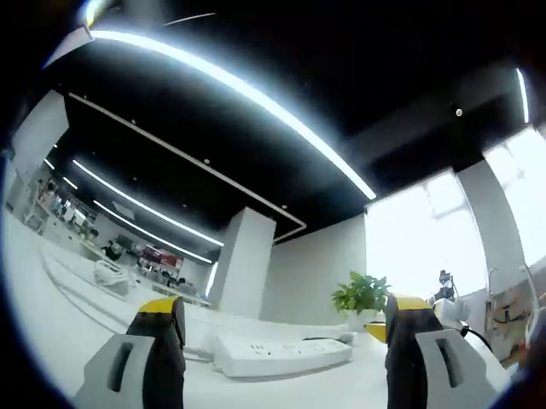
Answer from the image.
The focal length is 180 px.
1. Please compare the surface at (392, 195) and the surface at (371, 146) and say which is nearer to the camera.
the surface at (371, 146)
2. From the camera, how far is the surface at (185, 268) in m?
4.12m
3. need distance the surface at (272, 161) to the surface at (371, 146)
Report lengths in m.
1.29m
4. What's the z-distance of the surface at (392, 222) from the camera in m?
2.02m
5. Camera-to-surface at (272, 161) range in m?
2.37m
6. Checking: how far is the surface at (278, 84) from my camera right now in m?
1.46m
